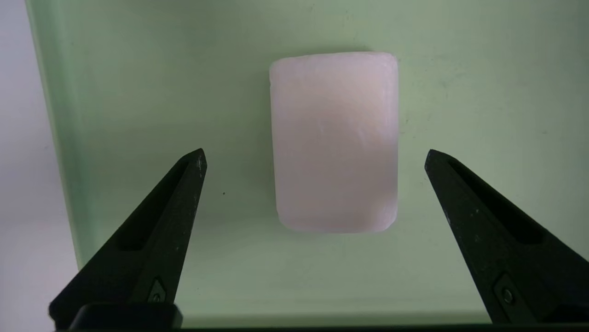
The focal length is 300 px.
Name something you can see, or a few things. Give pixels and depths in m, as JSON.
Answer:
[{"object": "green tray", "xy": [114, 92], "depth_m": 0.170}, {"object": "milky white soap bar", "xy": [334, 139], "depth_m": 0.139}]

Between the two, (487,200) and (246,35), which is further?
(246,35)

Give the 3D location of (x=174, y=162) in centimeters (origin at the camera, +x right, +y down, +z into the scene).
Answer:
(-7.0, -0.3, 17.4)

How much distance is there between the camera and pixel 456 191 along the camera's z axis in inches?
3.87

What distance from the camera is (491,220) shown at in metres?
0.08

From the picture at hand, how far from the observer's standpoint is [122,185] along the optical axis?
7.01 inches

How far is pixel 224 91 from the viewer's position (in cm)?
16.5

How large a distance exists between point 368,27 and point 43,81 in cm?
19.0

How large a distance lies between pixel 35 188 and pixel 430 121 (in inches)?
9.51

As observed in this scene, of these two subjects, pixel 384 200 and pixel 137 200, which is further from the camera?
pixel 137 200

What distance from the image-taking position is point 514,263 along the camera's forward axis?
0.07 meters

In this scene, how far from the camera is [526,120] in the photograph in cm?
15.8

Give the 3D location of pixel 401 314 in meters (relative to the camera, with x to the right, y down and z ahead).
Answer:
(0.065, 0.089, 0.179)

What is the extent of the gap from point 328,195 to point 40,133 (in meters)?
0.18

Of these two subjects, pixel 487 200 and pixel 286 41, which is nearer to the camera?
pixel 487 200

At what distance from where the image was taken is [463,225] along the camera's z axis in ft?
0.32

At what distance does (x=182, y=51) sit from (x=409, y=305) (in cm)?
19.9

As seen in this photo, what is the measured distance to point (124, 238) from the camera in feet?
0.26
